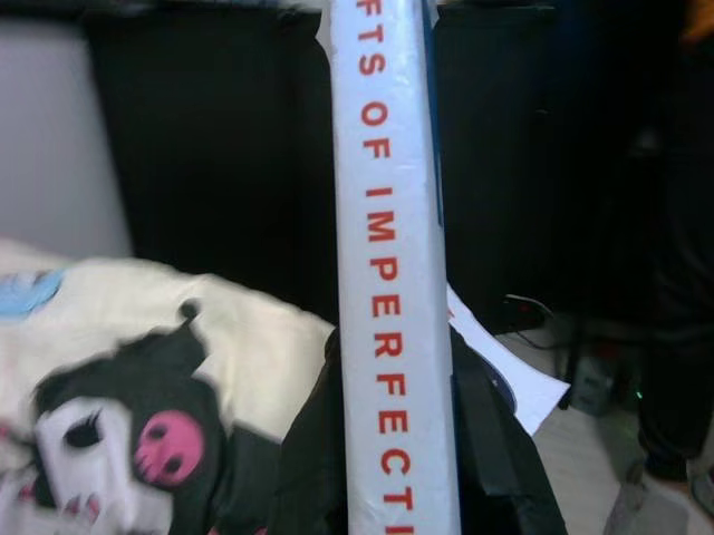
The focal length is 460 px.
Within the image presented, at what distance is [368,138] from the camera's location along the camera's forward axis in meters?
0.07

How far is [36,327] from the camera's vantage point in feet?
1.27

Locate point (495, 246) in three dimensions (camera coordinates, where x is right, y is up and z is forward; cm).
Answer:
(27.2, 4.5, 91.2)

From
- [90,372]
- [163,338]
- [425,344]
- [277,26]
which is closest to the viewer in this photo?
[425,344]

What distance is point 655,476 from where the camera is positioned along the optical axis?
814 millimetres

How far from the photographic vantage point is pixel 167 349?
33.0cm

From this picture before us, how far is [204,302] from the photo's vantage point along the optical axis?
39.3 centimetres

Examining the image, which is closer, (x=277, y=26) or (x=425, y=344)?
(x=425, y=344)

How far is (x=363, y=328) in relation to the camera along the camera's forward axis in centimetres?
6.4

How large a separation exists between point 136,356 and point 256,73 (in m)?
0.73

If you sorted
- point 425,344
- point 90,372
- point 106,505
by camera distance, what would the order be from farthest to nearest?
point 90,372 > point 106,505 > point 425,344

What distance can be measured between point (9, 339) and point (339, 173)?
42.5 centimetres

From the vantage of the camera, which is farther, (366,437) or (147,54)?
(147,54)

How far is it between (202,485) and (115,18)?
0.99 meters

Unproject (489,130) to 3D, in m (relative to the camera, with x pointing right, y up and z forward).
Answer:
(0.239, 0.259, 0.842)

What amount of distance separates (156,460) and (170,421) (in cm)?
2.4

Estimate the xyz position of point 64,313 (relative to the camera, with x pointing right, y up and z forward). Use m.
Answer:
(-0.265, -0.040, 0.399)

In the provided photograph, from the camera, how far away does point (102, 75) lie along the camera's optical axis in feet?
3.17

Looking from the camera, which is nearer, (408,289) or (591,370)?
(408,289)

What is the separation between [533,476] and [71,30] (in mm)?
1186

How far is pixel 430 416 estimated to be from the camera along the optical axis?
2.39 inches

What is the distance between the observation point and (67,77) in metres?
0.93

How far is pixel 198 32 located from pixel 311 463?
1007 mm
